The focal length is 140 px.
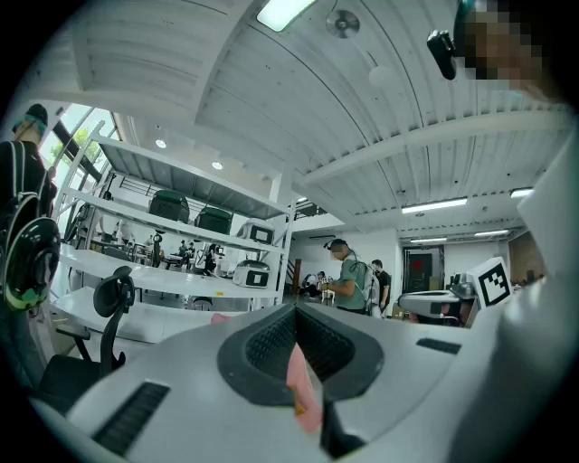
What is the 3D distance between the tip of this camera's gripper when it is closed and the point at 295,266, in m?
4.790

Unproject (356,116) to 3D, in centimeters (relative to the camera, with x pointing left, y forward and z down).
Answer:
(-73.7, 116.1, -129.4)

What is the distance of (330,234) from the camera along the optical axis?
4862 mm

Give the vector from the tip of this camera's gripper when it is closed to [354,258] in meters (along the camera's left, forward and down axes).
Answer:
(-0.654, 1.228, 0.222)

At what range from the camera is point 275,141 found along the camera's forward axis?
5.654ft

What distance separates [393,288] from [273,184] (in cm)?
427.2

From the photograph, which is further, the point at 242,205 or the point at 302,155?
the point at 302,155

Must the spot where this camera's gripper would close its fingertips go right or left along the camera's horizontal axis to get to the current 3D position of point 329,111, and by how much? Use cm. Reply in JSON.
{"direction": "right", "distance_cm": 42.2}

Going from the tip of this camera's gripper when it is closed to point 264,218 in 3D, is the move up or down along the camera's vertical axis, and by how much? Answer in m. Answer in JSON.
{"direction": "up", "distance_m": 0.234}

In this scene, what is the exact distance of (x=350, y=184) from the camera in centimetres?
236.8

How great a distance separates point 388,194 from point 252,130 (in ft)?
8.911

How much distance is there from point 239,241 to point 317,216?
3.717 meters

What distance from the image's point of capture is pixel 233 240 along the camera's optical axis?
3.353 feet

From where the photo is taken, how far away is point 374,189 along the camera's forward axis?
2359mm

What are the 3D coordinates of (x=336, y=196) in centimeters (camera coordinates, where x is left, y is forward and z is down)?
(-100.1, 288.3, -78.1)

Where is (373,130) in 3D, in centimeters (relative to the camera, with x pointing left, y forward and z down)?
(-99.5, 127.7, -122.8)

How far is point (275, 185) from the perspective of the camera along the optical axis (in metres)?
2.071

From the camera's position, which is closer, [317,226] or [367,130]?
[367,130]

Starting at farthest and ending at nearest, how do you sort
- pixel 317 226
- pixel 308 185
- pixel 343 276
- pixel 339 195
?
pixel 317 226
pixel 339 195
pixel 308 185
pixel 343 276

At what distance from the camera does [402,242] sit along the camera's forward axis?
14.654 feet

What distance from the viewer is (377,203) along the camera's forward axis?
2814mm

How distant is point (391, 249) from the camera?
359.0 centimetres

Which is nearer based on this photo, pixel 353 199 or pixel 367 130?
pixel 367 130

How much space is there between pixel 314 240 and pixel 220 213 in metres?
4.386

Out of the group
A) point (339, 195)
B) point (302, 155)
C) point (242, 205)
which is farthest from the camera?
point (339, 195)

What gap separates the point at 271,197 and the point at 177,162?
1396mm

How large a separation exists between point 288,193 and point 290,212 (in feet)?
2.313
